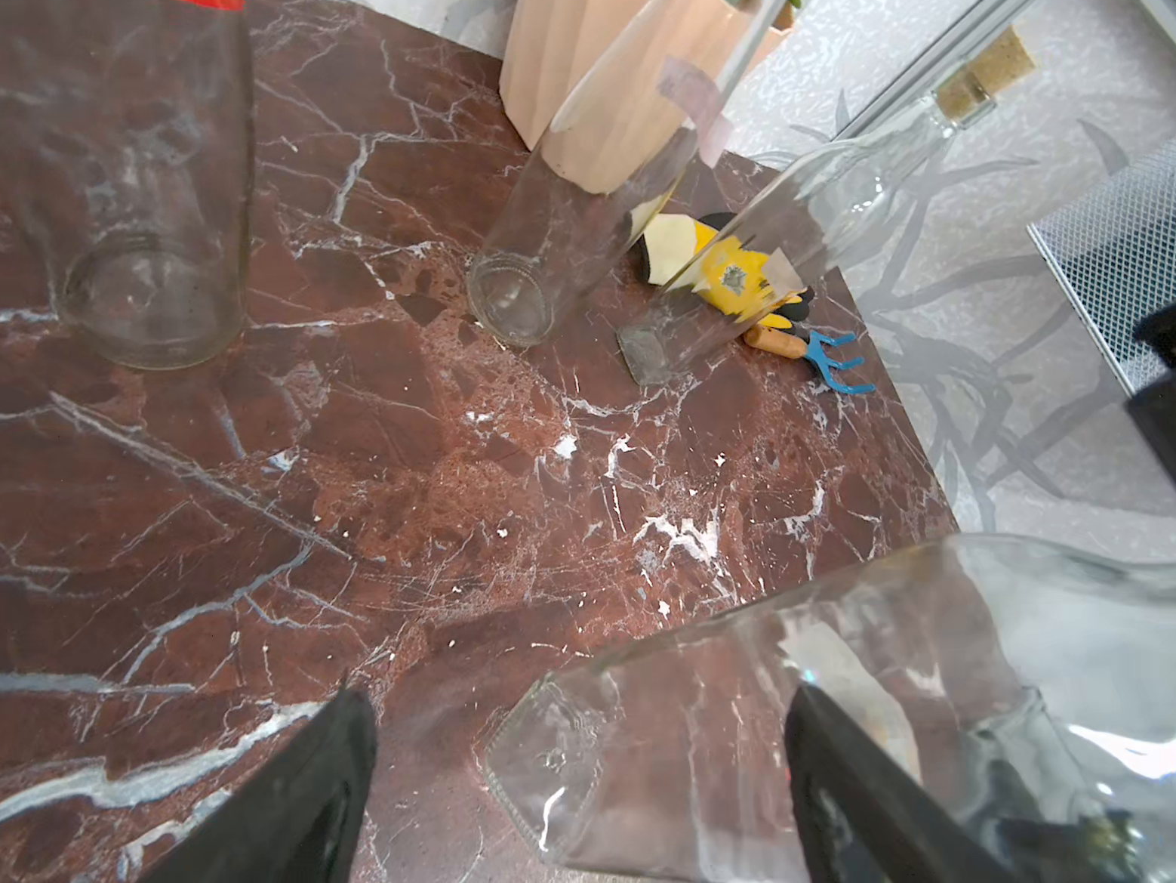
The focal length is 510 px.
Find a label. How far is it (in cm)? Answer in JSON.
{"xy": [688, 84], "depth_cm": 22.4}
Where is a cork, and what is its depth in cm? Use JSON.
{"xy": [999, 66], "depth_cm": 23.6}
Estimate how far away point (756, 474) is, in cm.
46.5
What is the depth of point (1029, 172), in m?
0.63
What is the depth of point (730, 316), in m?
0.36
